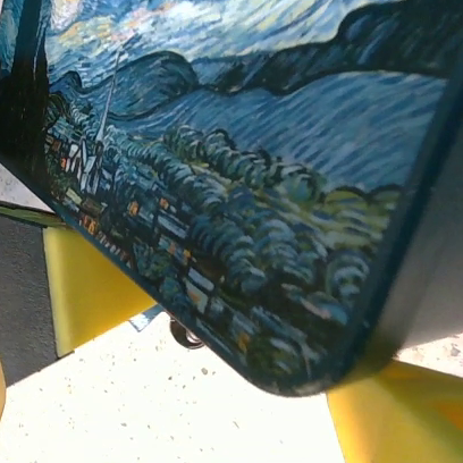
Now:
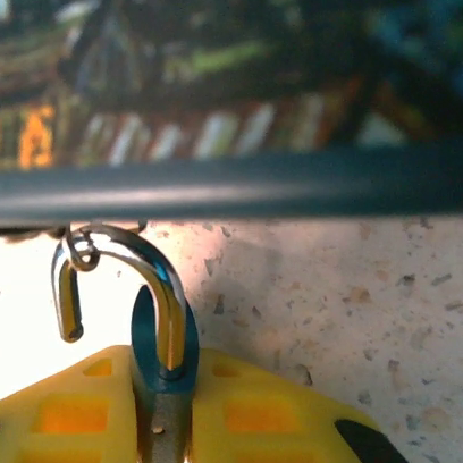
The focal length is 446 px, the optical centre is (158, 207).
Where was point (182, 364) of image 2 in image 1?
moved
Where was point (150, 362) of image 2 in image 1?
moved
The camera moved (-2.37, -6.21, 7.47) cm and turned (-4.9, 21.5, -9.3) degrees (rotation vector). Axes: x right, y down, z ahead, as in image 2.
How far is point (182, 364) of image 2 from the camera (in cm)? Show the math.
In image 1: it moved, so can't triangulate
Depth: about 7.1 cm
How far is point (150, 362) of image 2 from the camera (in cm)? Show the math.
In image 1: it moved, so can't triangulate
Depth: about 7.1 cm
